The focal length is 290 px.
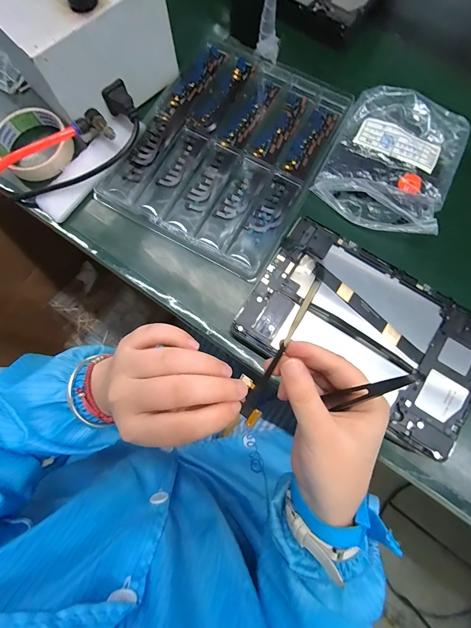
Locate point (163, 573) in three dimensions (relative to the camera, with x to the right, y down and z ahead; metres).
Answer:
(-0.058, 0.208, 0.231)

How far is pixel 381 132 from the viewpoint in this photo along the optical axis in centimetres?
34.9

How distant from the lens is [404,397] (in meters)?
0.282

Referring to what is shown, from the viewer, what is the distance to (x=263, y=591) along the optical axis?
0.809 ft

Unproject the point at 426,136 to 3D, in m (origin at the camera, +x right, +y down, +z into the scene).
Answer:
(0.231, -0.215, 0.349)

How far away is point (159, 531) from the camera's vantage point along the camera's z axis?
0.861 ft

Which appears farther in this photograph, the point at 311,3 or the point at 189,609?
the point at 311,3

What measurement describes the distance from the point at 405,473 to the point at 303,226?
10.86 inches

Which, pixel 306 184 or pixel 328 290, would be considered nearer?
pixel 328 290

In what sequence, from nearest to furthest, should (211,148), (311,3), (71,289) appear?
1. (211,148)
2. (311,3)
3. (71,289)

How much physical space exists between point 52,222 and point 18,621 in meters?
0.347

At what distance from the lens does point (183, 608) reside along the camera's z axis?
0.706ft

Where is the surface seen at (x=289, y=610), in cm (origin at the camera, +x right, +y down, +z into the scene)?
(4.1, 22.6, 22.0)

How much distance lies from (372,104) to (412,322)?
0.276 m

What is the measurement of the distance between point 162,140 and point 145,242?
0.426 feet

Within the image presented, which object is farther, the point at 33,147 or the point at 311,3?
the point at 311,3

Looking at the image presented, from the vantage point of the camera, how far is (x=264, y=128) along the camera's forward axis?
0.366 meters

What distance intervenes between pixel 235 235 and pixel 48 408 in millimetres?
246

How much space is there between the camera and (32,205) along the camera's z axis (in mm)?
355

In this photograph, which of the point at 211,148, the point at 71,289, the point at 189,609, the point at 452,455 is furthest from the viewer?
the point at 71,289

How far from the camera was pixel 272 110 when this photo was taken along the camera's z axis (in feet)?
1.221

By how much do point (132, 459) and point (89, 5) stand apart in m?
0.476

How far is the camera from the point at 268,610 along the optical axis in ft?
0.785
